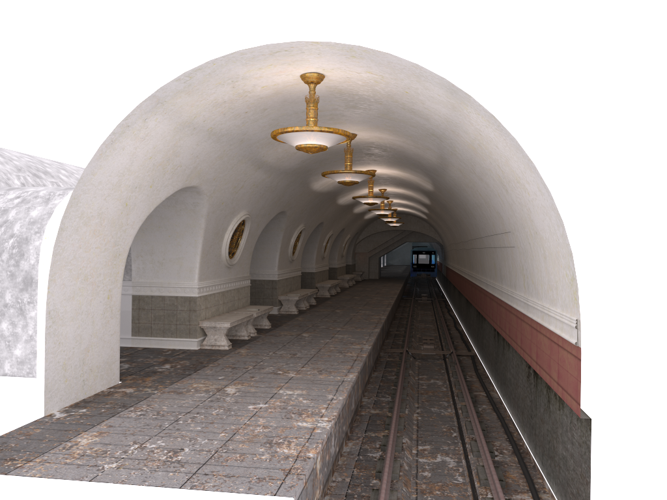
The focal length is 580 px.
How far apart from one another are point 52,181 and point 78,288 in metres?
5.86

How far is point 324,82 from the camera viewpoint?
738 cm

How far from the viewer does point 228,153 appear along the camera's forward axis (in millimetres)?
9203

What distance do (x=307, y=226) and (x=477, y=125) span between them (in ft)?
41.8

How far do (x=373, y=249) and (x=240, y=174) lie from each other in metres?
25.6

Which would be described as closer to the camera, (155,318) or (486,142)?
(486,142)

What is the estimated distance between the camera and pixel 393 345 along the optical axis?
1754 centimetres

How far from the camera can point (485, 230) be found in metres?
11.7

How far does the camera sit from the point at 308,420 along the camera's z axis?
6.33m

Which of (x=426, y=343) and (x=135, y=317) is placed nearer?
(x=135, y=317)

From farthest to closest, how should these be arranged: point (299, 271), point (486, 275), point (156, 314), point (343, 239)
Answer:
point (343, 239)
point (299, 271)
point (486, 275)
point (156, 314)

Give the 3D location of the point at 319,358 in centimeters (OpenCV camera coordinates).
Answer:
(-24, 186, 992)

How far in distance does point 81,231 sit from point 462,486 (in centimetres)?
567

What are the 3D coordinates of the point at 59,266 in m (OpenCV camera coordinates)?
(-3.08, 0.19, 6.50)

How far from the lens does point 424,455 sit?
8.51 metres

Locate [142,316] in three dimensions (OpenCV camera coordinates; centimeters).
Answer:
(-357, 125, 1080)

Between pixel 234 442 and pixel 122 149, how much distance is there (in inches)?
139

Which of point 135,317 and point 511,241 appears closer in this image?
point 511,241

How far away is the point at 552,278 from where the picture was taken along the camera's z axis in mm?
6602

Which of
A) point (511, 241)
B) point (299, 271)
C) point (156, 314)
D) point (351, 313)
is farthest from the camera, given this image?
point (299, 271)

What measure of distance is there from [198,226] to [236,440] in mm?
5475

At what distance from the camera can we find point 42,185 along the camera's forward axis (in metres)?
11.3

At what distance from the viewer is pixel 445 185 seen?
13092mm
